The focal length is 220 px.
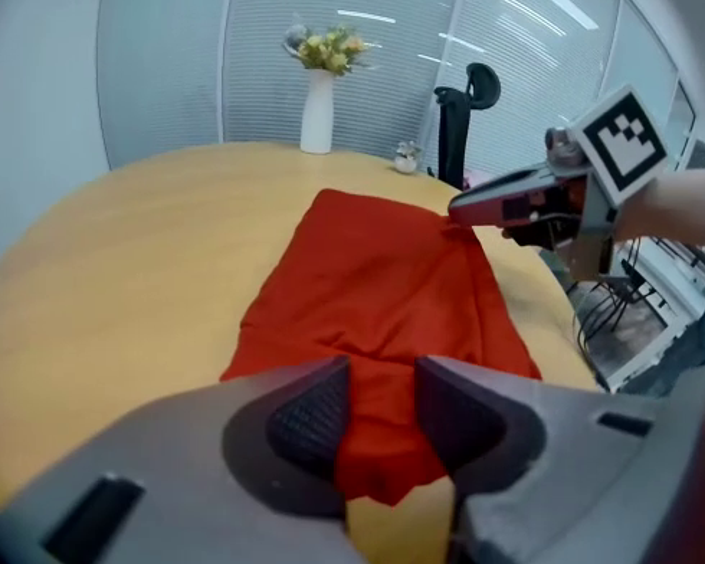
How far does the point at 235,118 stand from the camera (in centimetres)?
90.7

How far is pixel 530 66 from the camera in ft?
1.80

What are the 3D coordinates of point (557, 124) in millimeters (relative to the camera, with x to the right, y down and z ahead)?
(1199, -913, 724)

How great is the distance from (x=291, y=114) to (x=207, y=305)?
44.66 inches

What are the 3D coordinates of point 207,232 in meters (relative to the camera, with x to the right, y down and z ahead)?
(-0.179, -0.055, 0.244)

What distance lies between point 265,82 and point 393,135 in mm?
712

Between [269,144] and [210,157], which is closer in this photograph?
[210,157]

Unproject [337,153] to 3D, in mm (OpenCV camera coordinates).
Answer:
(-58, -402, 613)

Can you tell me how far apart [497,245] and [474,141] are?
99.7cm

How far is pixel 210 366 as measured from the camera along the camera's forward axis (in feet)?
0.46

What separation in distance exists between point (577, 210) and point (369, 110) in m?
1.10

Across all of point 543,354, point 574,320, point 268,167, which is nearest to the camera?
point 543,354

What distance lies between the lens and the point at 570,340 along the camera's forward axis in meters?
0.17

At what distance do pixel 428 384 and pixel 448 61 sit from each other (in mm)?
1269

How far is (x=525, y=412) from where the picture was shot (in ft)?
0.16

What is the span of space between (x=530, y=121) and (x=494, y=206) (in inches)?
52.54

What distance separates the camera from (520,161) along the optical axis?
931 mm

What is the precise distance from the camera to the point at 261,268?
21.3 cm

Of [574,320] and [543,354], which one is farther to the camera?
[574,320]

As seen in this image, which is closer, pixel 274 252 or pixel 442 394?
pixel 442 394

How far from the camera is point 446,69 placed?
66.9 cm

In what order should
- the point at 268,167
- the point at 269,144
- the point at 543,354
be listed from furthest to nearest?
the point at 269,144
the point at 268,167
the point at 543,354

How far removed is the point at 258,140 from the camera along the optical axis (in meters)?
0.99
